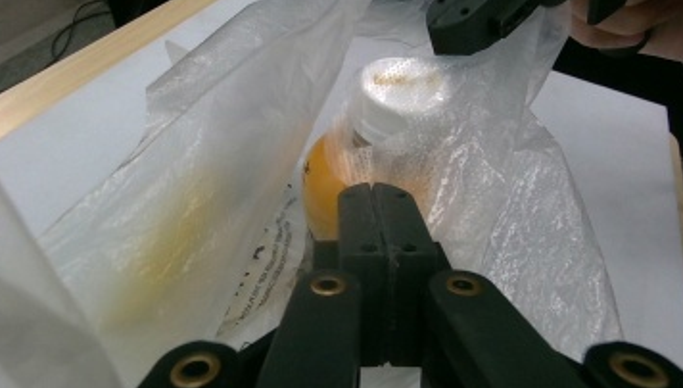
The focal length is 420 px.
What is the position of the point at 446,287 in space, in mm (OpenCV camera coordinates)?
(18, 16, 71)

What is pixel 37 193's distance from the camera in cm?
27.4

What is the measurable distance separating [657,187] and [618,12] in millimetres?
248

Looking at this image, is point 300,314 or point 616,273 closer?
point 300,314

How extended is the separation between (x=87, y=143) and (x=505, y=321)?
335 mm

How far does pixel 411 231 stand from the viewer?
0.283 feet

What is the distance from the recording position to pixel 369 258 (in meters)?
0.079

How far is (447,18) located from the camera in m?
0.142

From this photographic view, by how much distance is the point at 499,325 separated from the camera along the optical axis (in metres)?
0.061

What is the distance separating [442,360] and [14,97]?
42.9cm

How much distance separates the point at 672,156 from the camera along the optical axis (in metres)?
0.399

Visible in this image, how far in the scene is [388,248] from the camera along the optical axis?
0.266ft

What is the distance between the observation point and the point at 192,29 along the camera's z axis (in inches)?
17.06

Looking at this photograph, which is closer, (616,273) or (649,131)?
(616,273)

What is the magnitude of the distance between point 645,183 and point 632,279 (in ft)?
0.379

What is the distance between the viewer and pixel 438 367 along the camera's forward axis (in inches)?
2.71

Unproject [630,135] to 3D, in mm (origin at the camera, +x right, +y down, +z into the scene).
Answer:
(284, -58, 413)

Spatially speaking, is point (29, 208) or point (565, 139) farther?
point (565, 139)

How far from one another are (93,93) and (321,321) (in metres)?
0.367

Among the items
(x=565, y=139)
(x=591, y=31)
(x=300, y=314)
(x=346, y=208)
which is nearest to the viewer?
(x=300, y=314)

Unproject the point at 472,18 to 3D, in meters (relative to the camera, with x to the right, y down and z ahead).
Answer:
(0.043, -0.058, 0.138)

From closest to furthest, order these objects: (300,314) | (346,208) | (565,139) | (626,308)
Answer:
(300,314), (346,208), (626,308), (565,139)
